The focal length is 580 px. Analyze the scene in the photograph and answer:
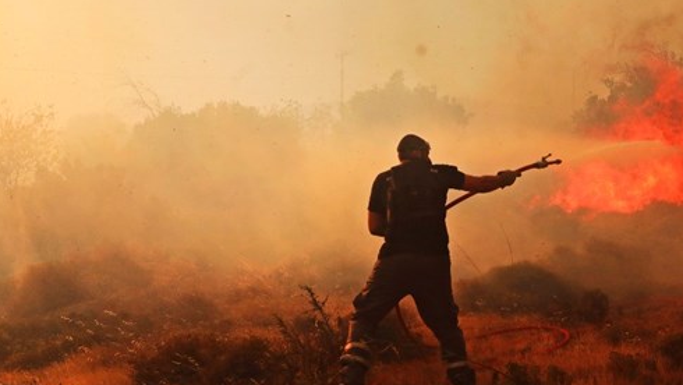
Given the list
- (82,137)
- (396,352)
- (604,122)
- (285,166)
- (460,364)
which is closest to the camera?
(460,364)

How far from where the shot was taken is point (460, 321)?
10896 millimetres

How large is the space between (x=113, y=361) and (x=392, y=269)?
6.40 m

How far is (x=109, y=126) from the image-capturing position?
161ft

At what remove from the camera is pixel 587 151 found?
2819 cm

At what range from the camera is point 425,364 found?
715 cm

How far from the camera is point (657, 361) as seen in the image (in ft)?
20.2

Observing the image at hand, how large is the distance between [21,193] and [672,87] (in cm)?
3413

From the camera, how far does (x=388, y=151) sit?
41772mm

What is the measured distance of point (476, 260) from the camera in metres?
22.1

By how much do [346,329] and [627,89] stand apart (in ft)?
82.7

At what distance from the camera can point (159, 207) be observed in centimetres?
3355

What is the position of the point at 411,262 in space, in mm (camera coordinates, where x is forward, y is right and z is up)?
(5612, 698, -695)

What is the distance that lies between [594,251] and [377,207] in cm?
1359

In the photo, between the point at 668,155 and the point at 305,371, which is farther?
the point at 668,155

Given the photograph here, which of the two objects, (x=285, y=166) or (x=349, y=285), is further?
(x=285, y=166)

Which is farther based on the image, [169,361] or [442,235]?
[169,361]

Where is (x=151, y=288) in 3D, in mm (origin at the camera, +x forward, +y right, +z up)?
(19793, -6319, -3224)

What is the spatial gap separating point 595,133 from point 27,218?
30.1 m

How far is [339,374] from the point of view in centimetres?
558

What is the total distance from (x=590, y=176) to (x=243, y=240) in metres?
17.4

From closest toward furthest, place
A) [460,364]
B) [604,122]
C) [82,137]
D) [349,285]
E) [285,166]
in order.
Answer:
[460,364], [349,285], [604,122], [285,166], [82,137]

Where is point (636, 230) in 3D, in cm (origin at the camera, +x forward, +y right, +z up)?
(2259, 1205, -155)
